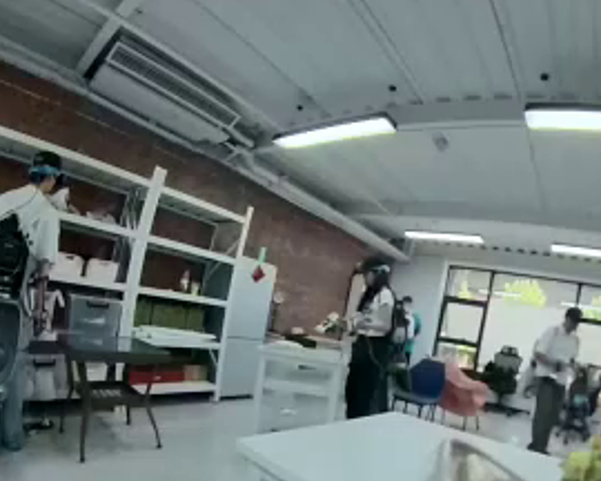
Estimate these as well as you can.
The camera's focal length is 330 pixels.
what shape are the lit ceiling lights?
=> they're long, thin rectangles.
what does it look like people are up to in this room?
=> a few people wearing backpack-like gear seem to be standing around handling things at shelves and tables.
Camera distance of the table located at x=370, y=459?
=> ~0.60 m
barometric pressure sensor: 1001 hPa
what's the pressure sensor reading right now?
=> 1001 hPa
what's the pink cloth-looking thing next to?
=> a blue chair
